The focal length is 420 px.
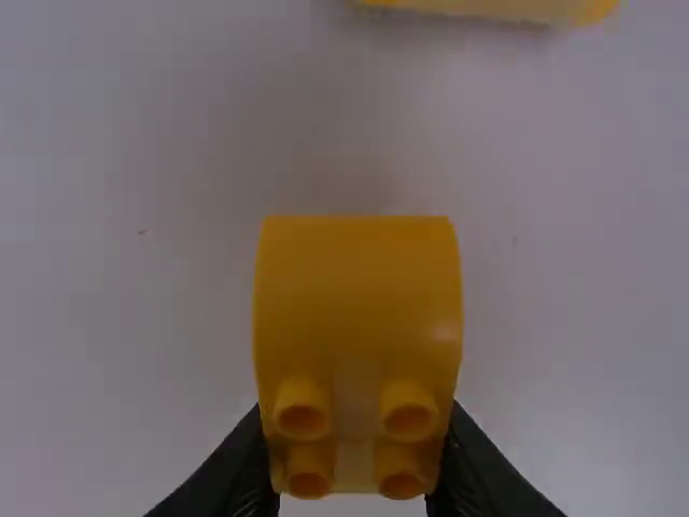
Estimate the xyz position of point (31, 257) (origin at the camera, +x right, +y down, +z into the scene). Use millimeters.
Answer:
(-84, -1, 108)

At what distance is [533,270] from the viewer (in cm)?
11.3

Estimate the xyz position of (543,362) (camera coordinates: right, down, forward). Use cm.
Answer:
(5.8, 3.0, 12.7)

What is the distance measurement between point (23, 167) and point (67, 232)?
0.017m

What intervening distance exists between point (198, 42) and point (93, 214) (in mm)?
50

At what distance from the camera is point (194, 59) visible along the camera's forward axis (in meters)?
0.089

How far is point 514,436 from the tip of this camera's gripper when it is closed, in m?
0.075

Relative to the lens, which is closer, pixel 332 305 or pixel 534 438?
pixel 332 305

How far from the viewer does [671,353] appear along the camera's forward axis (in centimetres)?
12.7

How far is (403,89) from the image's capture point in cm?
9.3

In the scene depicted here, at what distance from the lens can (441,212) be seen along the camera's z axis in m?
0.105

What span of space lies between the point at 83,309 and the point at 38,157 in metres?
0.042

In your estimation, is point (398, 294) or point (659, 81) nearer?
point (398, 294)

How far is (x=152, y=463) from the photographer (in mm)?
143

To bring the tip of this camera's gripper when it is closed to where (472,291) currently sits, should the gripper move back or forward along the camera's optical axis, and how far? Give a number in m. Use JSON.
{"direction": "forward", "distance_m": 0.021}

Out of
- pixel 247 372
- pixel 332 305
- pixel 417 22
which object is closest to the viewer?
pixel 332 305

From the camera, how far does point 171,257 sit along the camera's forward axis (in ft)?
0.357

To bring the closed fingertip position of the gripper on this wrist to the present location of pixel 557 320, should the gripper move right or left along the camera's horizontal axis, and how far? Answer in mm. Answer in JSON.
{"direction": "right", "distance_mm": 58}

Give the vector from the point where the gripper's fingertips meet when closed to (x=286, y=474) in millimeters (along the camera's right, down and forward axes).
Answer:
(-12, 2, -23)

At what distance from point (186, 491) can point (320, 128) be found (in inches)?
2.93

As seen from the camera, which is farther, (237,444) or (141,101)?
(141,101)

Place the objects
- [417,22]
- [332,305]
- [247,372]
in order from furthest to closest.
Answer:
[247,372]
[417,22]
[332,305]

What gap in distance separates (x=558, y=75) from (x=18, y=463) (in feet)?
0.650

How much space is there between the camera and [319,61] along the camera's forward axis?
0.090m

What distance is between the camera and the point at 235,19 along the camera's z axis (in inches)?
3.37

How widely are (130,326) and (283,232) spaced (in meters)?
0.074

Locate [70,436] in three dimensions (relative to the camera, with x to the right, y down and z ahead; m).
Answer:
(-0.093, 0.057, 0.136)
